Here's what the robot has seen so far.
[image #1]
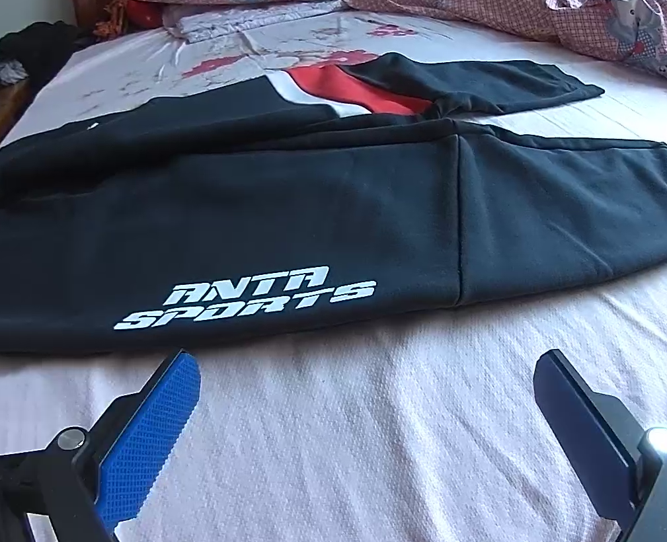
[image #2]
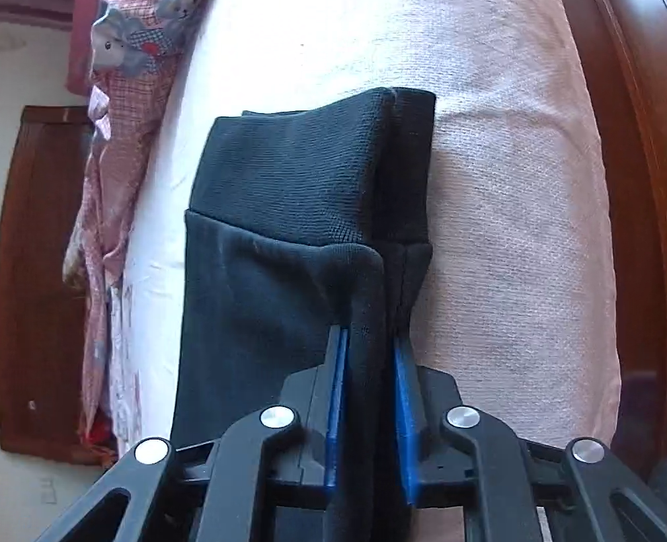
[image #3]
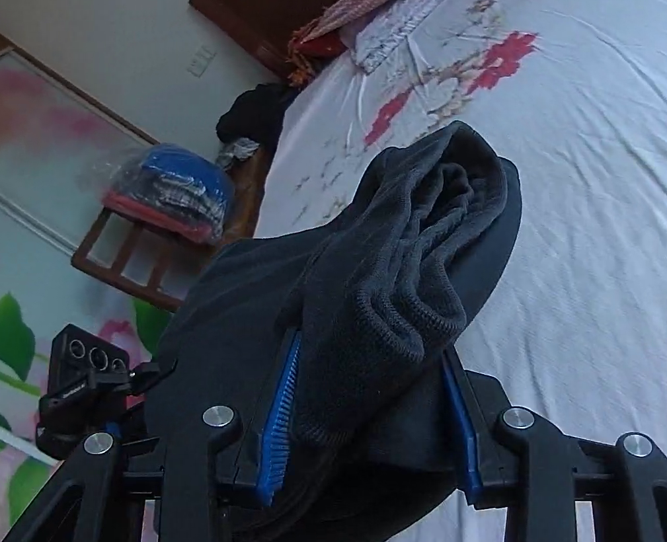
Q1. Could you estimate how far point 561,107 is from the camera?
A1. It's roughly 29.8 centimetres from the lens.

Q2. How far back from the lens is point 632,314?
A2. Somewhere near 18.4 centimetres.

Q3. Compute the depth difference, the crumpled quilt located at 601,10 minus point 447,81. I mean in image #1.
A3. The crumpled quilt located at 601,10 is 8.5 centimetres farther back.

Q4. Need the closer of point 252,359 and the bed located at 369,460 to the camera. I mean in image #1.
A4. The bed located at 369,460 is closer.

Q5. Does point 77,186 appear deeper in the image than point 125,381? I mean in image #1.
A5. Yes.

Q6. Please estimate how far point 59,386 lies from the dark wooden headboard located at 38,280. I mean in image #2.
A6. 50.9 centimetres or so.

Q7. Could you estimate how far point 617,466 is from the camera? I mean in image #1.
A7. 5.9 centimetres or so.

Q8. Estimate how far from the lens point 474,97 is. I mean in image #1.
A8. Approximately 36.2 centimetres.

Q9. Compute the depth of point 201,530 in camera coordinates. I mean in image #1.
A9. About 14.1 centimetres from the camera.

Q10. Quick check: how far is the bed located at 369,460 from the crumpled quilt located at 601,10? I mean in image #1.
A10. About 82.8 centimetres apart.

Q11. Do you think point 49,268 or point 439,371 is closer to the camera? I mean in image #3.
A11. I'd say point 439,371.

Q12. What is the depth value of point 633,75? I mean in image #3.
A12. 23.8 centimetres.

